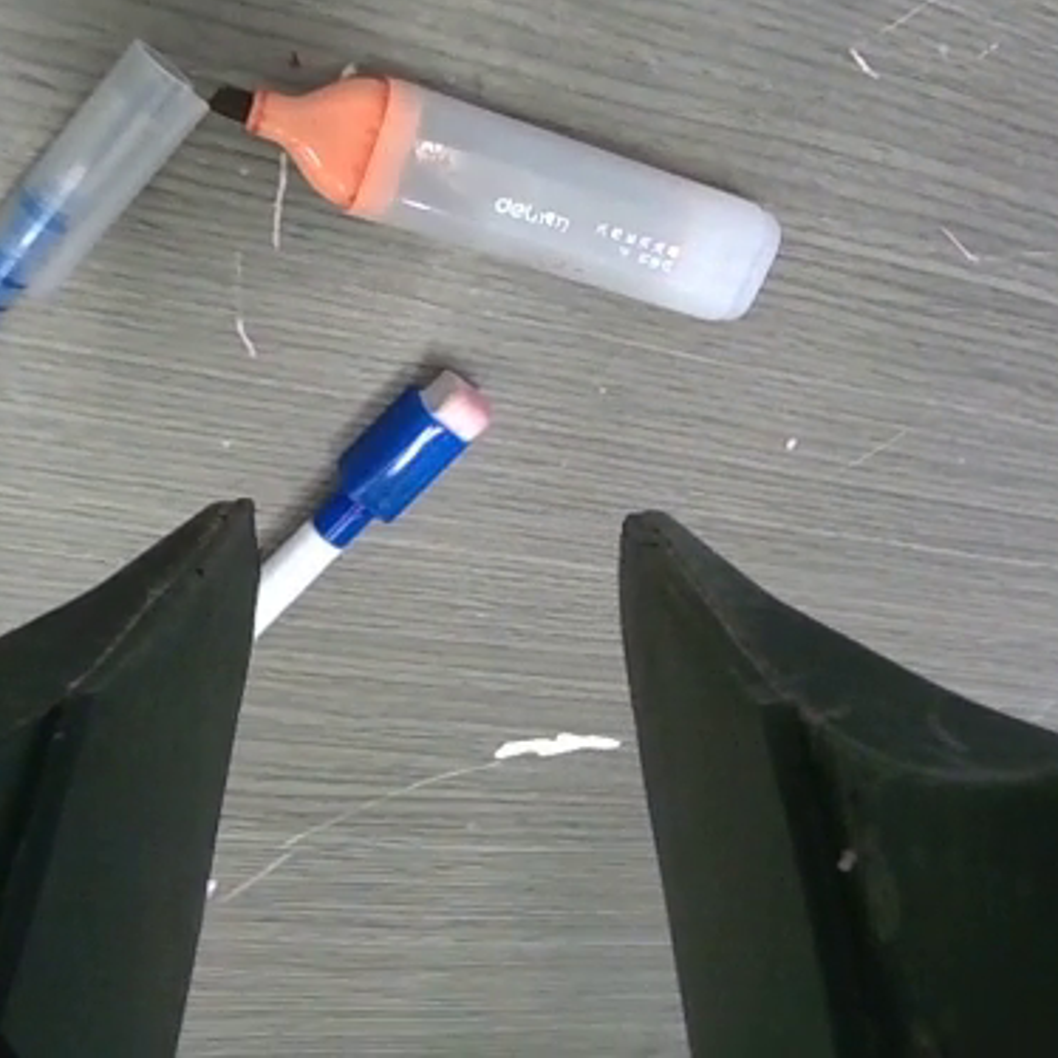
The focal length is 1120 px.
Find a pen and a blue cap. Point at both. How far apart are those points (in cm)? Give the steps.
Pen: pixel (137, 117), depth ≈ 17.3 cm
Blue cap: pixel (439, 420), depth ≈ 20.7 cm
Difference across the image ≈ 6.7 cm
Depth difference = 20.7 − 17.3 = 3.4 cm
Total distance = √(difference across the image² + depth difference²) = √(6.7² + 3.4²) = 7.5 cm
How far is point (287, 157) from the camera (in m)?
0.190
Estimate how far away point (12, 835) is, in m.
0.068
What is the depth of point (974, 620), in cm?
28.1
